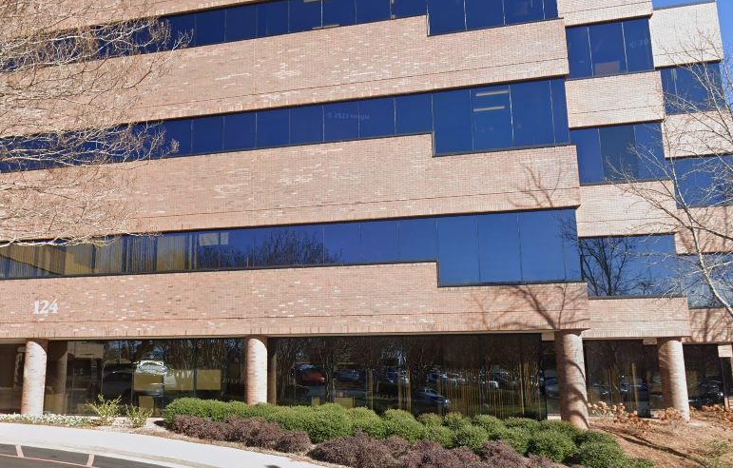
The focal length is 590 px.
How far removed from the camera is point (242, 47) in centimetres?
2051

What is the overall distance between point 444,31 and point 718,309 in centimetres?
1390

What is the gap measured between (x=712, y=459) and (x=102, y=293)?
1805 centimetres

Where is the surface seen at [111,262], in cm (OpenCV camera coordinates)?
(-865, 97, 2012)

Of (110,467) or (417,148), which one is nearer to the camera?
(110,467)

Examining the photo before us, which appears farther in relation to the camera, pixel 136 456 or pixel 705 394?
pixel 705 394

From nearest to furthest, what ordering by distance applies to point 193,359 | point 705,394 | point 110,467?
point 110,467, point 193,359, point 705,394

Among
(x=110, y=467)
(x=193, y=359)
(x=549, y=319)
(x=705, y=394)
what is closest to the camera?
(x=110, y=467)

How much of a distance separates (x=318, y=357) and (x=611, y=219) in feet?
39.4

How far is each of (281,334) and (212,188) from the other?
17.8 ft

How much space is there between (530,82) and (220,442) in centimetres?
1377

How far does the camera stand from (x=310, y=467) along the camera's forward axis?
12903 millimetres

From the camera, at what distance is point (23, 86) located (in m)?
8.65

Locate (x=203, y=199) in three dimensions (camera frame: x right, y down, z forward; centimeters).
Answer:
(-537, -114, 1963)

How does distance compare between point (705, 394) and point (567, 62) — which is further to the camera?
point (705, 394)

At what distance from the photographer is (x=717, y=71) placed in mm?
18000

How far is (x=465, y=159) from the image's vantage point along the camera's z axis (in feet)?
59.1

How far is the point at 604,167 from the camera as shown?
22.8 metres

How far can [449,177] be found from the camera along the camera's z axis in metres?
18.0

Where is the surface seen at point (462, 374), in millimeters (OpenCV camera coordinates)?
(3028, 4421, 18365)

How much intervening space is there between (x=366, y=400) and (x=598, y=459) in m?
8.19

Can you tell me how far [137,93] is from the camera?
1788cm

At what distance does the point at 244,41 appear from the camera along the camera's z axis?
20566 millimetres
